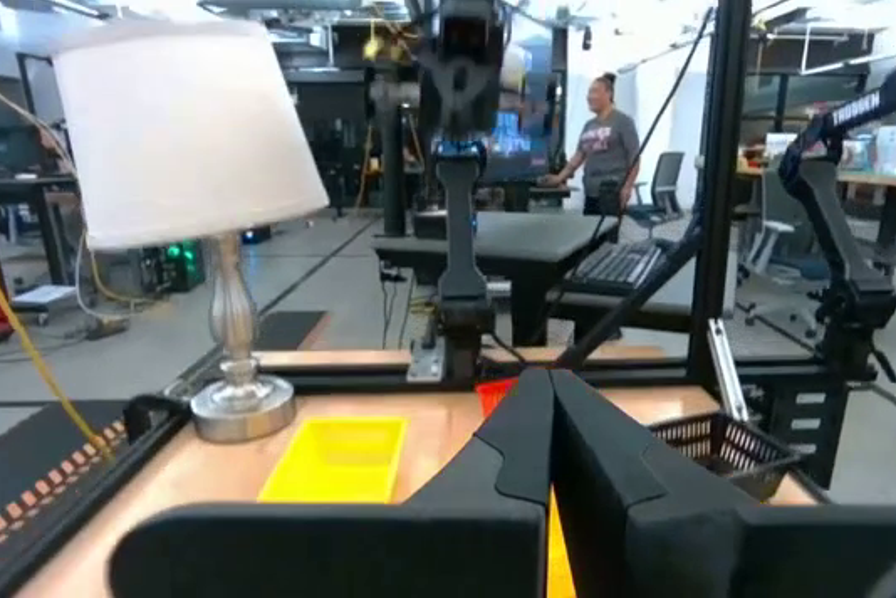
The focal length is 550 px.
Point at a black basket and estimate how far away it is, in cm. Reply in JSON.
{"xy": [739, 454], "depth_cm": 60.3}
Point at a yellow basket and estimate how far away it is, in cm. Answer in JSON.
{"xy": [336, 469], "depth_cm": 59.7}
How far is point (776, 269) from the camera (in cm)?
394.7
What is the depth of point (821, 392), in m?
0.844
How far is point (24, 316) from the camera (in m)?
3.574
